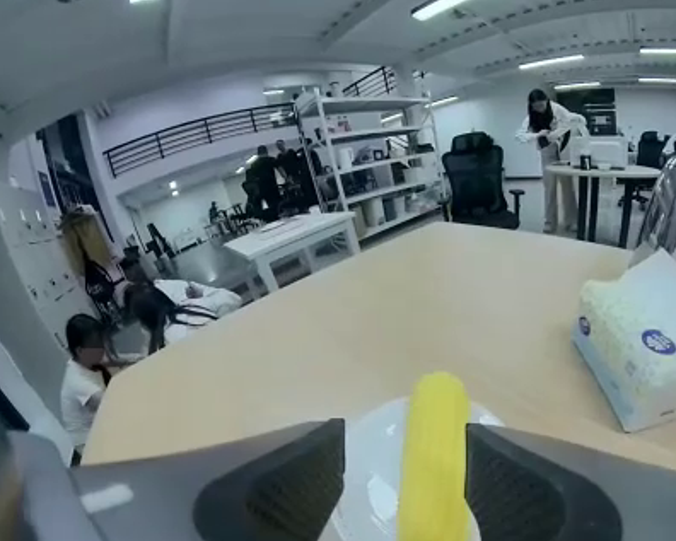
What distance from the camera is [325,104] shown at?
284.5 centimetres

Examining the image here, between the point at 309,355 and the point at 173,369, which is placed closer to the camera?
the point at 309,355

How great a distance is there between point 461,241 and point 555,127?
2.271 metres

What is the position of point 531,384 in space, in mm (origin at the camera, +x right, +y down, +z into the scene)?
(183, 111, 186)

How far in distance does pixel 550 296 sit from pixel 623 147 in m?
2.143

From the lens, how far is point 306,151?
3.302m

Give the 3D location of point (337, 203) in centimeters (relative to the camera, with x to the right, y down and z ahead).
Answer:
(-2.7, -87.6, 342.2)

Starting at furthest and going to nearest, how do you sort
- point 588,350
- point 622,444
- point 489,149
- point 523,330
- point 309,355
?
point 489,149
point 309,355
point 523,330
point 588,350
point 622,444

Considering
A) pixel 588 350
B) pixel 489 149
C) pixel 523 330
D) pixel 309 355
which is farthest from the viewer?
pixel 489 149

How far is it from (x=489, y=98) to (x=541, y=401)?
638.2 centimetres

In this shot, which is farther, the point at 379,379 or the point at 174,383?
the point at 174,383

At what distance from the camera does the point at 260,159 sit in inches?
173.02

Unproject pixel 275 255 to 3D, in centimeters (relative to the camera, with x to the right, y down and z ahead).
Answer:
(-28.4, -7.1, 120.4)

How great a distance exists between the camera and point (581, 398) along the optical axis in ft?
0.480

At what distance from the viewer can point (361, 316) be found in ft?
1.375

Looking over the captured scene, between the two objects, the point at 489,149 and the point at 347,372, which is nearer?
the point at 347,372

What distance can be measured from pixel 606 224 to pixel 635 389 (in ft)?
11.524

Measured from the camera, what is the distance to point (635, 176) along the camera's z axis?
0.982 metres

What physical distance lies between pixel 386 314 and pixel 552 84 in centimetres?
639.0

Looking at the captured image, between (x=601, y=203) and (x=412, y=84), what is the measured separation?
3523 millimetres

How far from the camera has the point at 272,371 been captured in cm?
36.2

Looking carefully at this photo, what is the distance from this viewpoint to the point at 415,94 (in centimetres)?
372.8

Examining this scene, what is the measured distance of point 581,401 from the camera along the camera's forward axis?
144 millimetres
